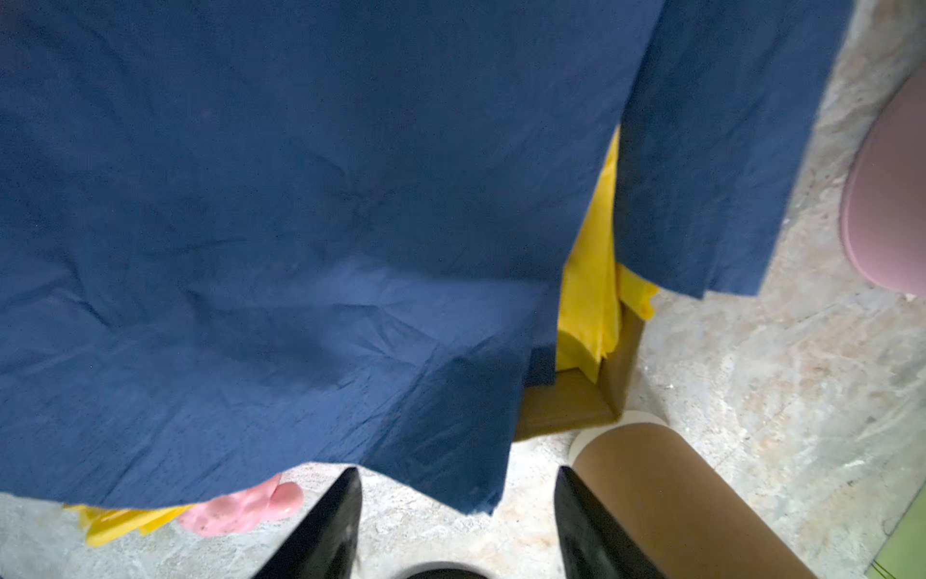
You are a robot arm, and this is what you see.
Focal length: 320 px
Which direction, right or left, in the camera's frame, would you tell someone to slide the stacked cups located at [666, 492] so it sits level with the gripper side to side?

left

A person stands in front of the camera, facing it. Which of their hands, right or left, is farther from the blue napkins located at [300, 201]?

left

